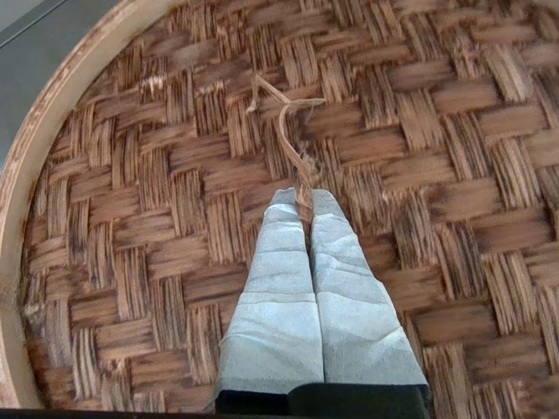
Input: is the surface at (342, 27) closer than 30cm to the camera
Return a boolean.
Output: True
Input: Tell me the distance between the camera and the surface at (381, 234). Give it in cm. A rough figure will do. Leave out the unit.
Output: 14
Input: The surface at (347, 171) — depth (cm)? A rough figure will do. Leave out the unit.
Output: 15
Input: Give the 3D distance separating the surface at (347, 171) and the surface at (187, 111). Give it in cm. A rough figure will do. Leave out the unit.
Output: 8
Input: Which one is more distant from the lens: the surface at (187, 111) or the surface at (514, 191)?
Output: surface at (187, 111)
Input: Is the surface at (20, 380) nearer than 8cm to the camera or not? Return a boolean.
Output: False
